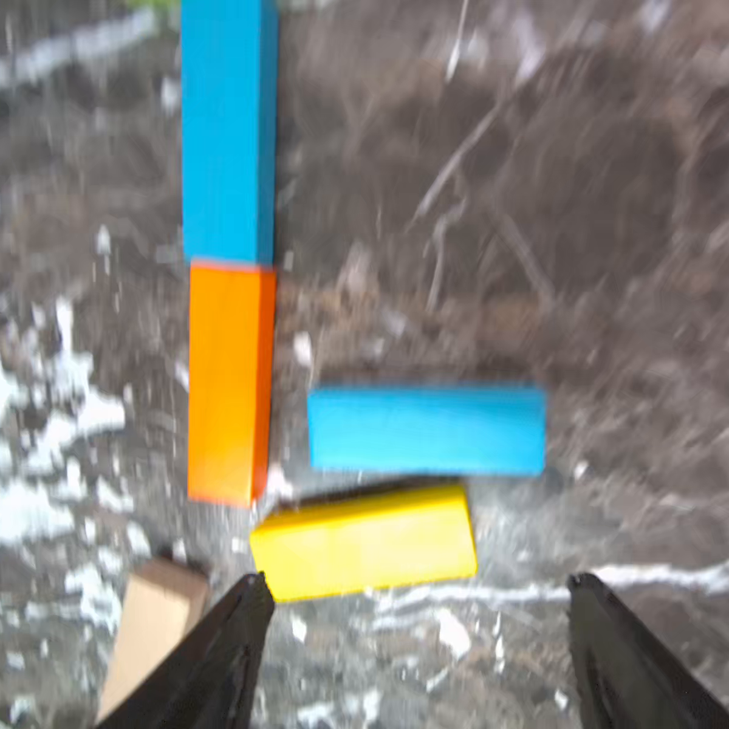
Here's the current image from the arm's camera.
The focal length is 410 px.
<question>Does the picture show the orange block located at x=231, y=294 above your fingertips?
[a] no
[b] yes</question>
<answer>[b] yes</answer>
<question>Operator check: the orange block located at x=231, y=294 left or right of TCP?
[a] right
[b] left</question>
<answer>[b] left</answer>
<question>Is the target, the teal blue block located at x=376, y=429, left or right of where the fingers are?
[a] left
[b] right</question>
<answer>[a] left</answer>
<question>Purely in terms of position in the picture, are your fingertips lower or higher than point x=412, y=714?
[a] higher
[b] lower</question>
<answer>[a] higher</answer>
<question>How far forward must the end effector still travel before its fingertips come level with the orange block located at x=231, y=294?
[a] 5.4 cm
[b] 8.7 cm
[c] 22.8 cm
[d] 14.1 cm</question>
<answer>[b] 8.7 cm</answer>
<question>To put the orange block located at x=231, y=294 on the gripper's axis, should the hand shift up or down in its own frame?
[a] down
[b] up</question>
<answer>[b] up</answer>
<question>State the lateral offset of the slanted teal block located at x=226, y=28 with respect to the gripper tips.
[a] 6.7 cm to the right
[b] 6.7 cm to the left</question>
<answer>[b] 6.7 cm to the left</answer>
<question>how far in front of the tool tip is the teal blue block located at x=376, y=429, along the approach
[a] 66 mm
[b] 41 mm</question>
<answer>[a] 66 mm</answer>
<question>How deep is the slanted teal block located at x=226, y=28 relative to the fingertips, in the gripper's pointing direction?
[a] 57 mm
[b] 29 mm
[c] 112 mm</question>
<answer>[c] 112 mm</answer>
